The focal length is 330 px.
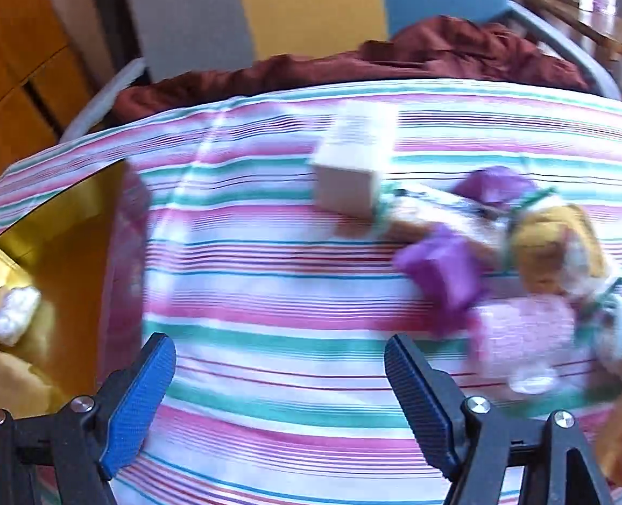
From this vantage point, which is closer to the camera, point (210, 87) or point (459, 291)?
point (459, 291)

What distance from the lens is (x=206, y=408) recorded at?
18.7cm

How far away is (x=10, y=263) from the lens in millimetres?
322

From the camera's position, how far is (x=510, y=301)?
0.17 meters

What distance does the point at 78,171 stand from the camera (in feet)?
1.38

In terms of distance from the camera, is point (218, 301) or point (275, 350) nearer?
point (275, 350)

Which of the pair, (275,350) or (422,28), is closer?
(275,350)

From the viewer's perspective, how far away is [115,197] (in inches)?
12.64

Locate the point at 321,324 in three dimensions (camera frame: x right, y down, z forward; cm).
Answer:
(0.7, 4.7, 21.4)

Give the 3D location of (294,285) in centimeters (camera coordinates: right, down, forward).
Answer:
(-1.2, 2.4, 23.4)

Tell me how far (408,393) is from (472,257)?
4.89 inches

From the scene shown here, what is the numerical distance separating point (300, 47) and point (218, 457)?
3.037ft

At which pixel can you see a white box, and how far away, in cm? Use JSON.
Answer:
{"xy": [357, 172], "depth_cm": 22.4}

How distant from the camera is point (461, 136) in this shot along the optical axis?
11.87 inches

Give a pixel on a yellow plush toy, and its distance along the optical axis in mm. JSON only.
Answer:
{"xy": [556, 253], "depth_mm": 150}

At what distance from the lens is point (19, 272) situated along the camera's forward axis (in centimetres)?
31.5

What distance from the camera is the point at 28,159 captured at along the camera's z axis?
1.820 ft

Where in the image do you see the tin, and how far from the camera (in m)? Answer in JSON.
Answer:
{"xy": [71, 215], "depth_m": 0.320}

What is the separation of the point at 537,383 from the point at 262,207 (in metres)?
0.25

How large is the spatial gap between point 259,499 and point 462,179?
28.8cm

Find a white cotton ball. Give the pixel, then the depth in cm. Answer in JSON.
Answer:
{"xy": [15, 312], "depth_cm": 23.1}
